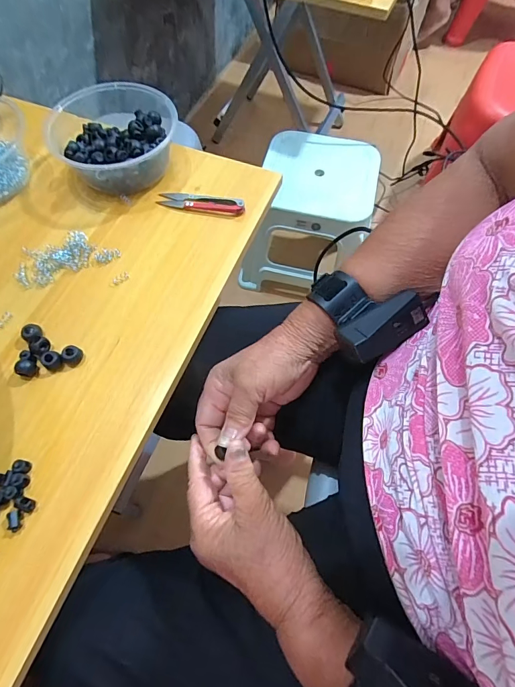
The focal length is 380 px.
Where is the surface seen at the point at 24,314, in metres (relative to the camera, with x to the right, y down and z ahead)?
(-0.230, -0.028, 0.370)

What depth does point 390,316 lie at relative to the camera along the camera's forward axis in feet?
0.915

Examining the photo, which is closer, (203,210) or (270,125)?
(203,210)

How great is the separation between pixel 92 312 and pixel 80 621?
0.259m

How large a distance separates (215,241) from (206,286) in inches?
2.20

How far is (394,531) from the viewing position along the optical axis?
0.226 metres

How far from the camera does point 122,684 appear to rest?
273 mm

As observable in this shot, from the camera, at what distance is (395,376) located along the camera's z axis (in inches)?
10.42

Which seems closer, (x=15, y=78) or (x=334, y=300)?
(x=334, y=300)

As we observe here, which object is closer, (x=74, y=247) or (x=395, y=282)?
(x=395, y=282)

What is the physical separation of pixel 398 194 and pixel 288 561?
115.2cm

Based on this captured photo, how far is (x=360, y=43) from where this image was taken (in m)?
1.191

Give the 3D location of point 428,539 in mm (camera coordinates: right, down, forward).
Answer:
(93, 106, 205)

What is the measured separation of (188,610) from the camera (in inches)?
11.68

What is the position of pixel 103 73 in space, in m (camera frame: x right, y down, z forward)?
(-0.356, -0.625, 0.869)

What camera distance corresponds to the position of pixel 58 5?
72.5 centimetres

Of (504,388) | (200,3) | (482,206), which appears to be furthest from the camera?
(200,3)

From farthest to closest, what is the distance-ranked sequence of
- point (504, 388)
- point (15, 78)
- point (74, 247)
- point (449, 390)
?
point (15, 78) > point (74, 247) > point (449, 390) > point (504, 388)

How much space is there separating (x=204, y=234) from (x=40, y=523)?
12.14 inches

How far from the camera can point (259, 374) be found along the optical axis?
303mm

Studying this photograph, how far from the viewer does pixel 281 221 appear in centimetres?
77.4

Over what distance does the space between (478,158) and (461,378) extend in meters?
0.187

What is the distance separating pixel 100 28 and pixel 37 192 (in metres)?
0.654
